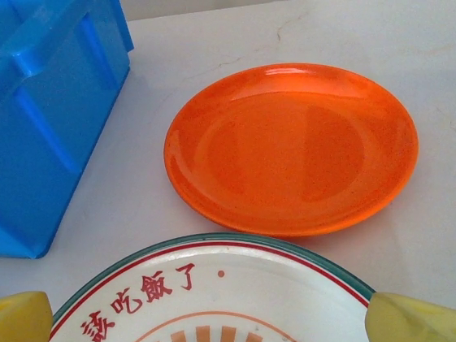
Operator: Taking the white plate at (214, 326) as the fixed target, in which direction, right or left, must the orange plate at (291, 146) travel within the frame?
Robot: left
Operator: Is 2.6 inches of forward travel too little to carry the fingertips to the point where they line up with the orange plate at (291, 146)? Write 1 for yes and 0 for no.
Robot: 1
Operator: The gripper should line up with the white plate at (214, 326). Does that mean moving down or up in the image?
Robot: down
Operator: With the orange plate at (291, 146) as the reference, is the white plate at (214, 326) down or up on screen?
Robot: down
